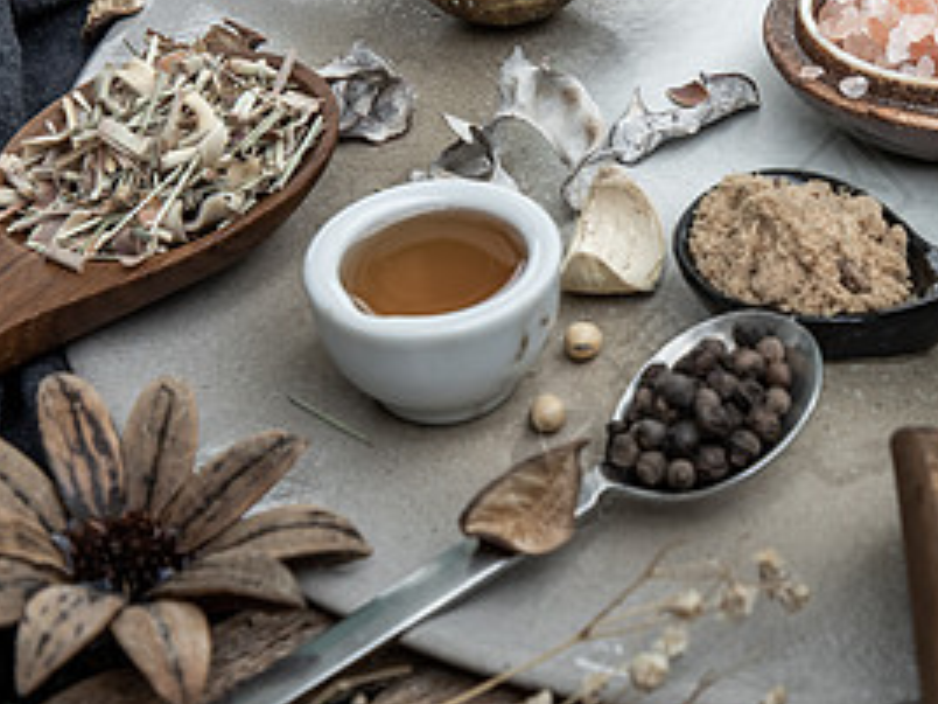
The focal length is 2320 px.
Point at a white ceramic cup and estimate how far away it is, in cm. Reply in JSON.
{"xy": [435, 341], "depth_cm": 41.9}
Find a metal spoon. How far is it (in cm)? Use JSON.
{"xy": [446, 579], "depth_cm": 40.5}
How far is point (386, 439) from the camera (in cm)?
44.5
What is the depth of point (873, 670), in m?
0.402
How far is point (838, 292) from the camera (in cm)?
45.0
